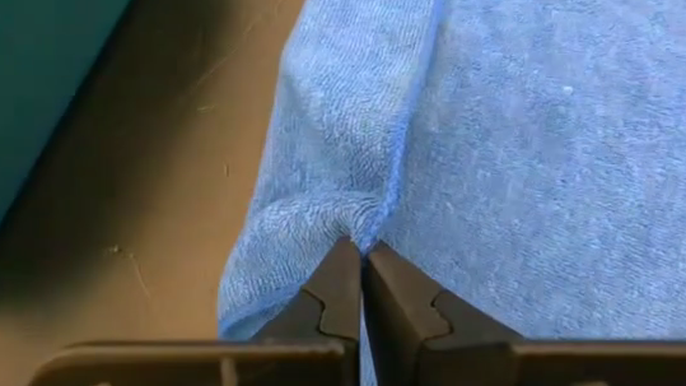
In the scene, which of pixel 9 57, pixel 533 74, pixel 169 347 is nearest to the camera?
pixel 169 347

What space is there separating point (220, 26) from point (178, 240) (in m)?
0.10

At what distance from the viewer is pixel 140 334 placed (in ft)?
0.48

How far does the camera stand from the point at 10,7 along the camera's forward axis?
5.10 inches

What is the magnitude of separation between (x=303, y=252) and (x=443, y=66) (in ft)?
0.32

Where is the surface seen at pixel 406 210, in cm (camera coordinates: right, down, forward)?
(2.3, 0.7, 15.4)

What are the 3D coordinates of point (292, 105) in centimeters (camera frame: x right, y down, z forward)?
(-2.0, -3.3, 15.5)

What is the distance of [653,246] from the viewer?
0.484 feet

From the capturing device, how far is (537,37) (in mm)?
171

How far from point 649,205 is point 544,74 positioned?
61mm

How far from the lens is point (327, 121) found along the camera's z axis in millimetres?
146

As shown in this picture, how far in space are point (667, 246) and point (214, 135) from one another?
17.1 centimetres

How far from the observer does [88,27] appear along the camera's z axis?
165mm

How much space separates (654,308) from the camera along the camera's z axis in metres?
0.14

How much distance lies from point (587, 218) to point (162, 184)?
16.0cm

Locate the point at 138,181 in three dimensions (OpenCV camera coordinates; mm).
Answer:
(-83, -5, 161)

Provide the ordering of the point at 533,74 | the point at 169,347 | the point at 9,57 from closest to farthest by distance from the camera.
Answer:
the point at 169,347 < the point at 9,57 < the point at 533,74

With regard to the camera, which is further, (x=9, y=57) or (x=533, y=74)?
(x=533, y=74)

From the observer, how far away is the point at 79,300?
14.9 centimetres

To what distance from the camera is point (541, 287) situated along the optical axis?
14.5cm

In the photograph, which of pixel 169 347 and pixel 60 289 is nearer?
pixel 169 347

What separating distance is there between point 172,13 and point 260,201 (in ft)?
0.34
